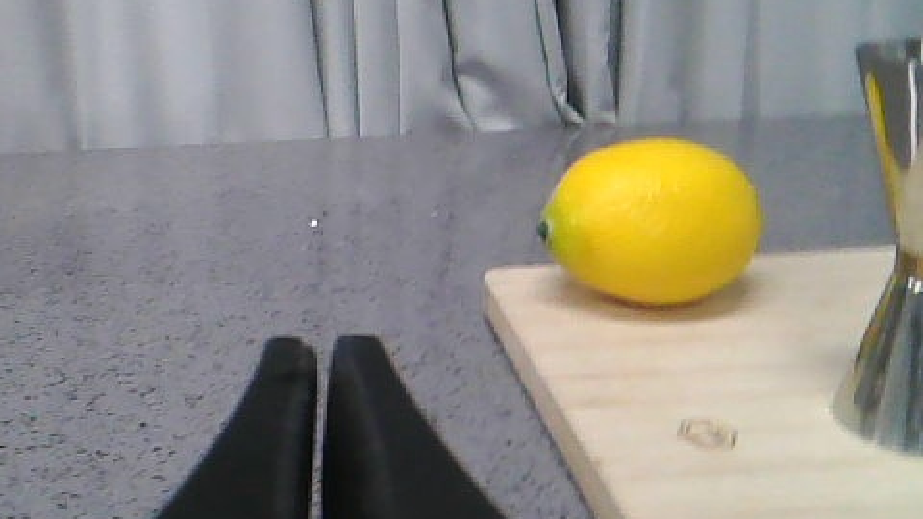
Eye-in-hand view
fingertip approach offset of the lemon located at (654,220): 227 mm
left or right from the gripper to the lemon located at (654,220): right
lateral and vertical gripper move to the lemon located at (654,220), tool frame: right by 129 mm, down by 85 mm
